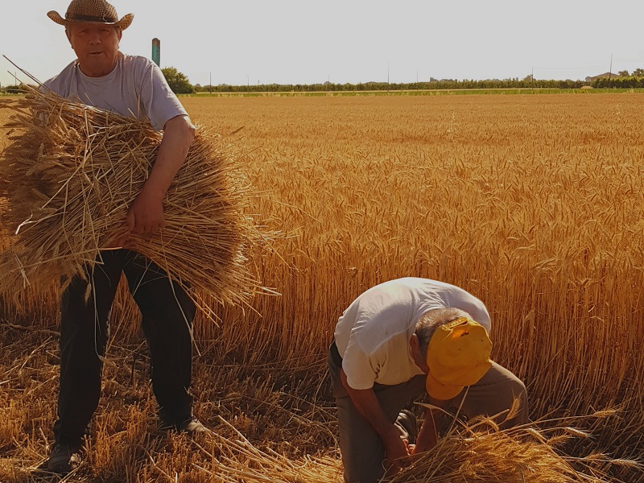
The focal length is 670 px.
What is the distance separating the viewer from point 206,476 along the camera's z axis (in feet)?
8.88

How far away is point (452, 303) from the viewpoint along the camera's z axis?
2197mm

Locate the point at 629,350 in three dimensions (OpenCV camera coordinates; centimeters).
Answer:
(136, 48, 297)

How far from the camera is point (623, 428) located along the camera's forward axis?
2.93 m

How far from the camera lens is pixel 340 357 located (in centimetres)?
253

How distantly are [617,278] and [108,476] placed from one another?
238 centimetres

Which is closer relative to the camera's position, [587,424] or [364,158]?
[587,424]

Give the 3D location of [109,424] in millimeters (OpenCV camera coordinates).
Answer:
(-980, 843, 3086)

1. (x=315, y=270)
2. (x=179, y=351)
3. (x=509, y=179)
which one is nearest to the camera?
(x=179, y=351)

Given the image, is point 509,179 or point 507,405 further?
point 509,179

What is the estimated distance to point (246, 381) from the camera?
11.3 ft

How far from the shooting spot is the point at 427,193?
4570 mm

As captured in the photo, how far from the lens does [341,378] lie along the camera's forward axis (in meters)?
2.39

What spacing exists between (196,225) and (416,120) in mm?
18013

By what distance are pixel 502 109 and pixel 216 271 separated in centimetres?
2546

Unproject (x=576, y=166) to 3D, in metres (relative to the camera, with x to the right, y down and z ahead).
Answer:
(2.35, -0.69, 6.18)

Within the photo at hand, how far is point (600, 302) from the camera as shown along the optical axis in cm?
306

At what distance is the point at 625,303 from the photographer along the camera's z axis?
301cm

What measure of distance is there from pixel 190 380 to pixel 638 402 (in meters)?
1.97

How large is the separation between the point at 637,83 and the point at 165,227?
69.4 m

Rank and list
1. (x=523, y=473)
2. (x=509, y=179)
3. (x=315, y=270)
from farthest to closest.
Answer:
(x=509, y=179)
(x=315, y=270)
(x=523, y=473)

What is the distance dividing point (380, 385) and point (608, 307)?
4.05 feet

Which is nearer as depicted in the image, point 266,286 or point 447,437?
point 447,437
